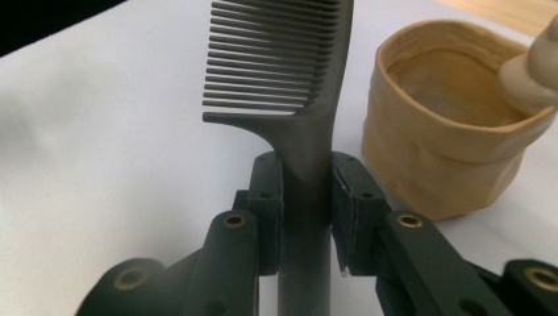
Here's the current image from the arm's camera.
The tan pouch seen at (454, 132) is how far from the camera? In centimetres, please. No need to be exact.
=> Somewhere near 11 cm.
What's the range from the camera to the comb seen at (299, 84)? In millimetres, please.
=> Looks like 87 mm.
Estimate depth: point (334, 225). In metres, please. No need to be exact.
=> It's 0.09 m away.
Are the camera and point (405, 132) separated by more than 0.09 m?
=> yes
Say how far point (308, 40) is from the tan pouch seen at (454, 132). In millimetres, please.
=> Roughly 72 mm in a straight line.
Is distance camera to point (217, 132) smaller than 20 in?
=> yes
